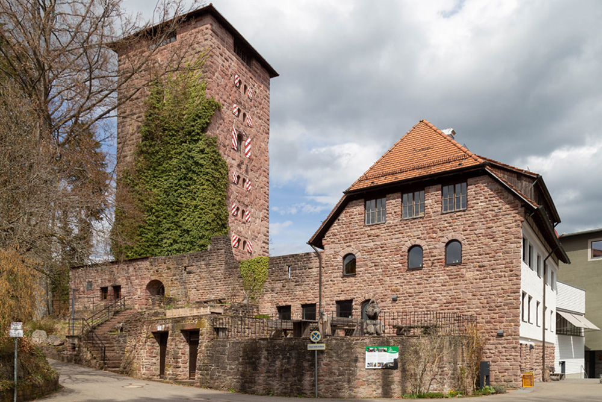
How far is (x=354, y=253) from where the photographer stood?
23266 mm

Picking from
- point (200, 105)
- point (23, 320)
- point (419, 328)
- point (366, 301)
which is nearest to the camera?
point (23, 320)

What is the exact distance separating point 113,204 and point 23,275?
20.2ft

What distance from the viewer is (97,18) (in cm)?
1989

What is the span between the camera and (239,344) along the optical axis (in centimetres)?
1827

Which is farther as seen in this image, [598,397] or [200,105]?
[200,105]

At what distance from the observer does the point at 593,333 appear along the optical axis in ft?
115

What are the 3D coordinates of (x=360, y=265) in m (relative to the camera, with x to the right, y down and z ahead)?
(2.32, 2.49, 23.02)

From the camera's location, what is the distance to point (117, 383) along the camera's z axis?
18203mm

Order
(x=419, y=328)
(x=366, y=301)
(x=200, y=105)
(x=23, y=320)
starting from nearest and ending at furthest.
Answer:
(x=23, y=320) < (x=419, y=328) < (x=366, y=301) < (x=200, y=105)

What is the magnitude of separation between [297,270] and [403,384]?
30.1 feet

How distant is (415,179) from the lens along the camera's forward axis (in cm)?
2184

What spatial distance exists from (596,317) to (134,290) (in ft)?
86.3

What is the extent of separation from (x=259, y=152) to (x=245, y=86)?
12.9 feet

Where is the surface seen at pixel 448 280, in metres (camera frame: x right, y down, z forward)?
(5.18, 2.79, 20.86)

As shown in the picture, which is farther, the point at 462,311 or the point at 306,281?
the point at 306,281

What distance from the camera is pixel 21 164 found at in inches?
680

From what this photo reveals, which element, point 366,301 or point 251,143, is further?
point 251,143

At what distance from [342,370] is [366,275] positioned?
22.3ft

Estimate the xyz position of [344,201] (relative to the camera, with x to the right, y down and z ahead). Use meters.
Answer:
(1.71, 0.00, 23.66)

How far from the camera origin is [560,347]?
27.6 metres

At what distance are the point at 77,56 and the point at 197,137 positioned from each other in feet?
38.2

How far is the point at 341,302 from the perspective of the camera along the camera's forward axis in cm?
2345
